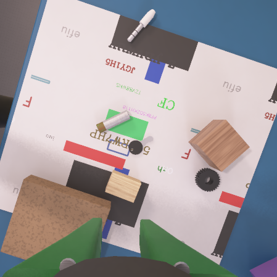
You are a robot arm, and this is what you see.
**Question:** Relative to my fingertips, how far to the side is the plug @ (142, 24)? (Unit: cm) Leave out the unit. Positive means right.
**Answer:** +3.3

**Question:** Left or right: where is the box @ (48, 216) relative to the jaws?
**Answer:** left

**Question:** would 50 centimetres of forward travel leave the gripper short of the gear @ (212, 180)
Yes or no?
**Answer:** no

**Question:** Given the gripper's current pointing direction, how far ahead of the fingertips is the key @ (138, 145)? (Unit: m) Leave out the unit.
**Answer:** 0.276

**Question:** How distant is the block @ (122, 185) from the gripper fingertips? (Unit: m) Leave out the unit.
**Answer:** 0.255

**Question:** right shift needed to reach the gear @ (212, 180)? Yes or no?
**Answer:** yes

